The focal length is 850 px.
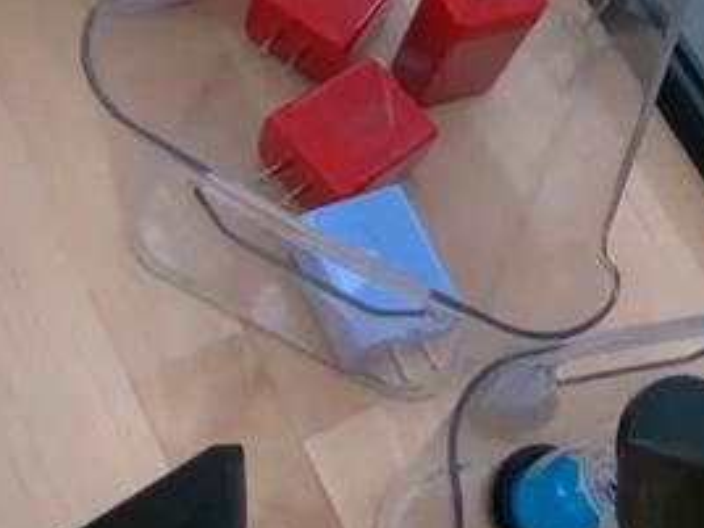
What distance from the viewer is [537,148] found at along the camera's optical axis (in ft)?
1.314

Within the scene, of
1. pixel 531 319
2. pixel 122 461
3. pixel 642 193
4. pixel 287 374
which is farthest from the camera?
pixel 642 193

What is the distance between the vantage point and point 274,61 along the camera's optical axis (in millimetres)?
383

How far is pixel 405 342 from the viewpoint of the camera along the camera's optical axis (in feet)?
1.087

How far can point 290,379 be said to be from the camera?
32.4cm

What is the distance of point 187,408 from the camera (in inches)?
12.17

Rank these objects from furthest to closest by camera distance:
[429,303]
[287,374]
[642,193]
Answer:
[642,193] → [287,374] → [429,303]

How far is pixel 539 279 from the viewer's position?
0.371m

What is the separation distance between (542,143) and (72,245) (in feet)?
0.703

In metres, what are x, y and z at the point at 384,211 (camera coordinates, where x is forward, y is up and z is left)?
(0.327, 0.019, -0.013)

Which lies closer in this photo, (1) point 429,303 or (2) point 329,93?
(1) point 429,303

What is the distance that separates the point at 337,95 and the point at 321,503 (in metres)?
0.158

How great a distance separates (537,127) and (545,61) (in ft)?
0.130

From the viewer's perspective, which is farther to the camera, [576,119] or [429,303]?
[576,119]

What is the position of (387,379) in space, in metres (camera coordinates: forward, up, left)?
(0.333, -0.045, -0.014)

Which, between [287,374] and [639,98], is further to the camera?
[639,98]

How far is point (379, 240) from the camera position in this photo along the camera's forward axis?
32.2 cm

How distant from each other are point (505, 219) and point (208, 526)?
0.309 meters

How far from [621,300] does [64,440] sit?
23.9 cm

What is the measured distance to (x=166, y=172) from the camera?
0.347m

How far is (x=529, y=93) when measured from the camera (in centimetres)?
41.3

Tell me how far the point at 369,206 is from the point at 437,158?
0.070 m

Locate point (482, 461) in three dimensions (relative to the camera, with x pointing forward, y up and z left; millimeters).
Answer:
(329, -77, -51)
